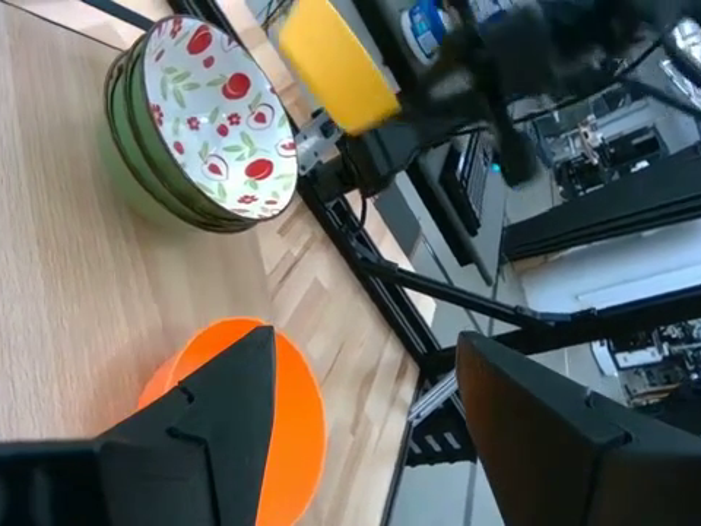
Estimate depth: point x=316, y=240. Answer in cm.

Point x=316, y=240 sits about 72.0 centimeters away.

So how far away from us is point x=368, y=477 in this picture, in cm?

Roughly 63.9 centimeters.

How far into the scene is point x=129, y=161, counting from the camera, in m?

Roughly 0.233 meters from the viewpoint.

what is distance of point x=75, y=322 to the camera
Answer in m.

0.246 meters, roughly.

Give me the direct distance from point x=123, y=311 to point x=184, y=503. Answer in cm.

Looks like 24.7 centimeters.

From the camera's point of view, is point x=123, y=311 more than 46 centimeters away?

no

